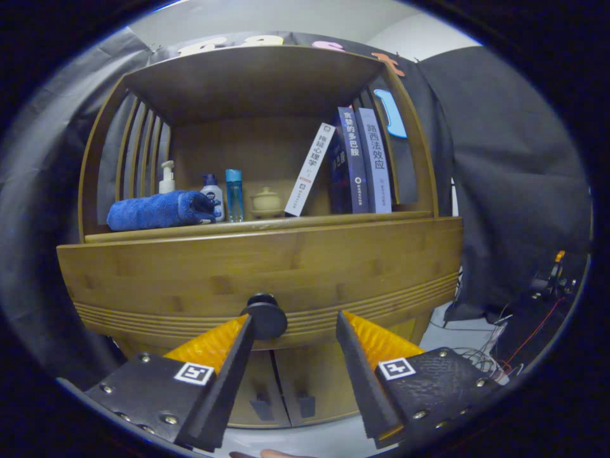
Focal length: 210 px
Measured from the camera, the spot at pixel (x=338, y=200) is 47.7 cm away.
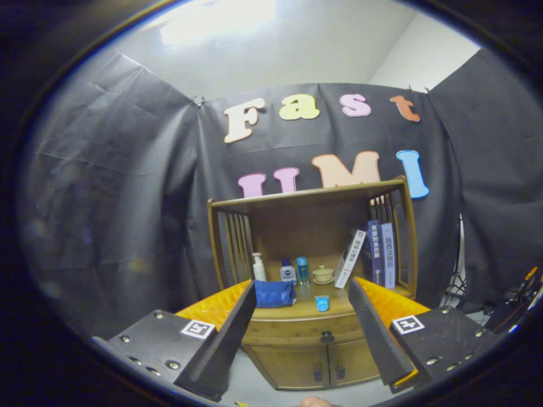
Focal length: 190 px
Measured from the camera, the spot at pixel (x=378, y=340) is 5.6 cm away.
